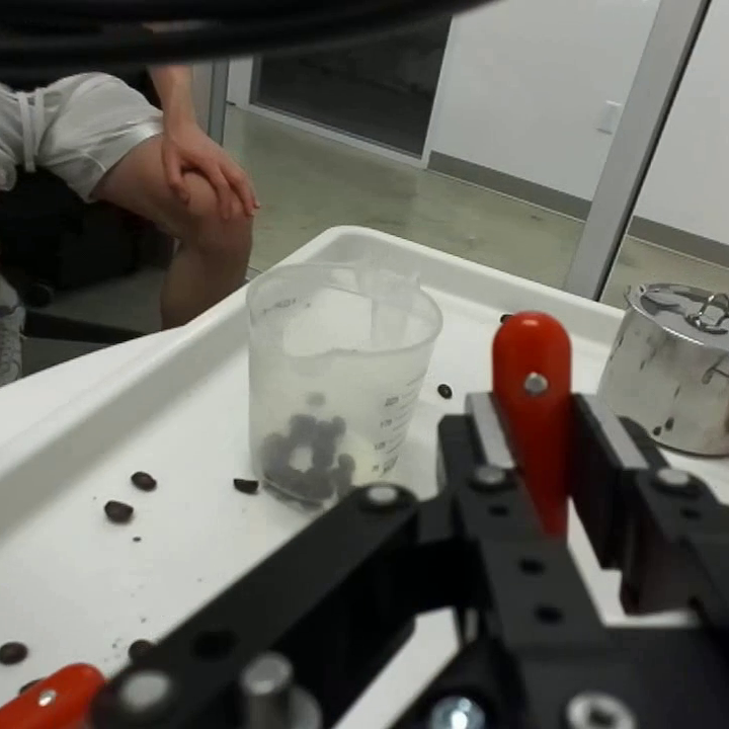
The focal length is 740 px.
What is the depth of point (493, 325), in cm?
50.1
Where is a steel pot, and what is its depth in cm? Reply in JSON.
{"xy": [704, 352], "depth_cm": 38.6}
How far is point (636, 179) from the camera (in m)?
1.521
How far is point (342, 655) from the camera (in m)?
0.106
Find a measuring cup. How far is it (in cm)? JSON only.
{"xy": [343, 320], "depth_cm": 35.2}
